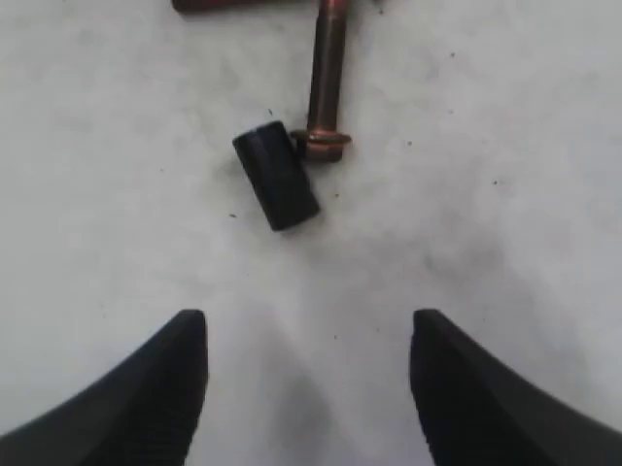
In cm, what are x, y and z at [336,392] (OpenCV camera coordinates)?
(1.0, 6.7, 17.6)

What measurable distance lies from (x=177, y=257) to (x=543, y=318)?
0.137 metres

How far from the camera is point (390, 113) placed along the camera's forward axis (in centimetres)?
16.9

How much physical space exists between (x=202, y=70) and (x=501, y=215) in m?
0.119

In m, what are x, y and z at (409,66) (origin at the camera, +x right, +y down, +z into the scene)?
(0.035, -0.051, 0.169)

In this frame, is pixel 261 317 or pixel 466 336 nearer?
pixel 466 336

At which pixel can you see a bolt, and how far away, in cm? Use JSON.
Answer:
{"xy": [328, 72], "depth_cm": 15.6}

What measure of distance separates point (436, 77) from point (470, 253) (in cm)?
6.5

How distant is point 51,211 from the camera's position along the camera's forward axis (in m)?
0.161

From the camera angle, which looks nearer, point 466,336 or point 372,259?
point 466,336

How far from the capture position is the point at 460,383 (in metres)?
0.089

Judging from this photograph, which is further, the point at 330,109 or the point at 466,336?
the point at 330,109

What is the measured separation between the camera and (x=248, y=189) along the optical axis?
0.167 metres

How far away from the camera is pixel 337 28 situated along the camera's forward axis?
6.06 inches

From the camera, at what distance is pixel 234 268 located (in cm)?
16.9

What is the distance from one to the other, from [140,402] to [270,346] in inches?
3.87

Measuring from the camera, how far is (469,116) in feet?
0.565

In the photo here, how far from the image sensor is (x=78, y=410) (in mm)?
74
